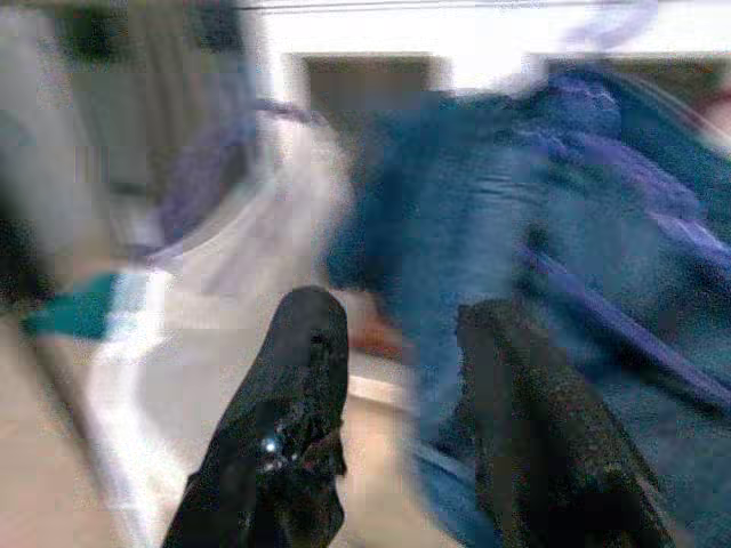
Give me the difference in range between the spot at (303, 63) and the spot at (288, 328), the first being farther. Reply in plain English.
651 mm more distance.

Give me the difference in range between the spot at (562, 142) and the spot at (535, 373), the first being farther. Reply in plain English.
158 mm more distance.

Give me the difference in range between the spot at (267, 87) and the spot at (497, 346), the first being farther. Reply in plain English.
681 mm more distance.

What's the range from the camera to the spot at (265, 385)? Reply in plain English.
It's about 68 mm away.

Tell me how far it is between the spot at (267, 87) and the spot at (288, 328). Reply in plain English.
About 762 mm apart.

